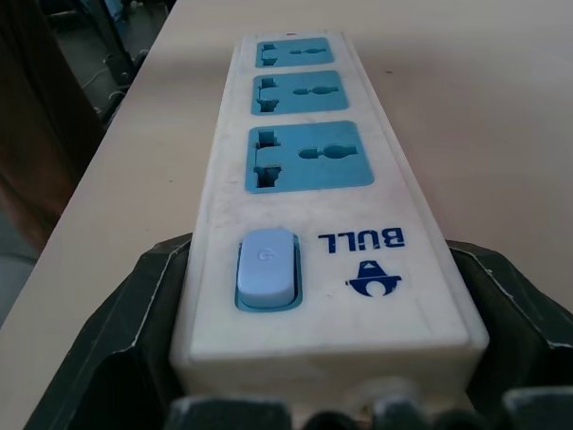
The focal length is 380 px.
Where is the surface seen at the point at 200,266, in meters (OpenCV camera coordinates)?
(-0.017, 0.010, 0.075)

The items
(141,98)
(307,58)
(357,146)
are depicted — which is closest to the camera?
(357,146)

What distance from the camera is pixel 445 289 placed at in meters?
0.07

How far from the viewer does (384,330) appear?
63mm

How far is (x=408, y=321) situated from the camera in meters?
0.06

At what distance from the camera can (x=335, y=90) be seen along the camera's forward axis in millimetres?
131

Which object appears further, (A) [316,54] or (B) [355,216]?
(A) [316,54]

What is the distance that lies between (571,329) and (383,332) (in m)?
0.03

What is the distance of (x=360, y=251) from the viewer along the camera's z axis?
74mm

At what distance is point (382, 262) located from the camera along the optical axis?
0.235 ft

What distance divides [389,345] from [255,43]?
14.8cm

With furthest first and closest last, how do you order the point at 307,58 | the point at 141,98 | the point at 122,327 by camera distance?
the point at 141,98, the point at 307,58, the point at 122,327

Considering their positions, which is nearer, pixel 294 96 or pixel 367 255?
pixel 367 255

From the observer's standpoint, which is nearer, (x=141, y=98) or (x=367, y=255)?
(x=367, y=255)

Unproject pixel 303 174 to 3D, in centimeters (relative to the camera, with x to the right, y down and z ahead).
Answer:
(0.4, -1.0, 9.4)

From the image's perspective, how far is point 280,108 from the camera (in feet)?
0.39

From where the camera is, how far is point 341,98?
12.4 centimetres

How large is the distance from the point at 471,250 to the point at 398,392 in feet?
0.11

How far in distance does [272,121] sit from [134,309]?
0.07 m

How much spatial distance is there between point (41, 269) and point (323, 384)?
11.3 cm

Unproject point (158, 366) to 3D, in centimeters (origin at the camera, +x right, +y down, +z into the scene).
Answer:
(-2.1, 2.5, 6.1)

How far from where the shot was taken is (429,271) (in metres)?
0.07
